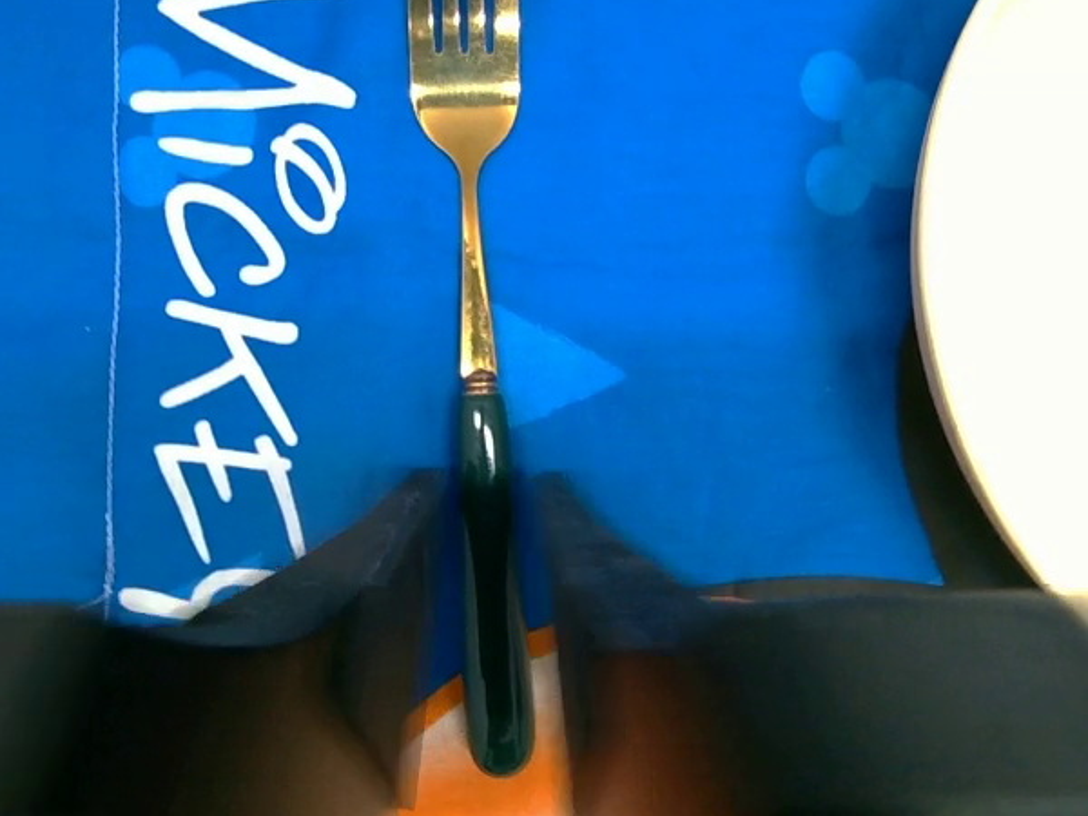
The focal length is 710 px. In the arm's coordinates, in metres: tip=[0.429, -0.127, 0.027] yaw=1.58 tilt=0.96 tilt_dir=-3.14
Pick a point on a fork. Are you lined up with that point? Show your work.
Fork: pixel (465, 77)
Where the gripper would land if it went straight down: (485, 482)
Gap right in the picture: about -0.004 m
Gap up in the picture: about 0.089 m
Picture right, in the arm's axes = (cos(yaw), sin(yaw)) = (cos(1.58), sin(1.58)) = (-0.009, 1.000)
Picture up, in the arm's axes = (-sin(yaw), cos(yaw)) = (-1.000, -0.009)
Move = gap right * picture right + gap up * picture up = -0.004 * (-0.009, 1.000) + 0.089 * (-1.000, -0.009) = (-0.089, -0.005) m
Target = tip + move = (0.429, -0.127) + (-0.089, -0.005) = (0.340, -0.132) m
Length of the move = sqrt((-0.089)^2 + (-0.005)^2) = 0.089 m
Lined up (within 0.02 m)? 0.089 >= 0.02, so no
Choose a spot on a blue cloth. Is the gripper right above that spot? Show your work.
Blue cloth: pixel (699, 182)
Where the gripper would land if it went straight down: (485, 482)
Gap right in the picture: about 0.048 m
Gap up in the picture: about 0.066 m
Picture right, in the arm's axes = (cos(yaw), sin(yaw)) = (cos(1.58), sin(1.58)) = (-0.009, 1.000)
Picture up, in the arm's axes = (-sin(yaw), cos(yaw)) = (-1.000, -0.009)
Move = gap right * picture right + gap up * picture up = 0.048 * (-0.009, 1.000) + 0.066 * (-1.000, -0.009) = (-0.066, 0.047) m
Target = tip + move = (0.429, -0.127) + (-0.066, 0.047) = (0.363, -0.080) m
Length of the move = sqrt((-0.066)^2 + 0.047^2) = 0.081 m
Lined up (within 0.02 m)? 0.081 >= 0.02, so no
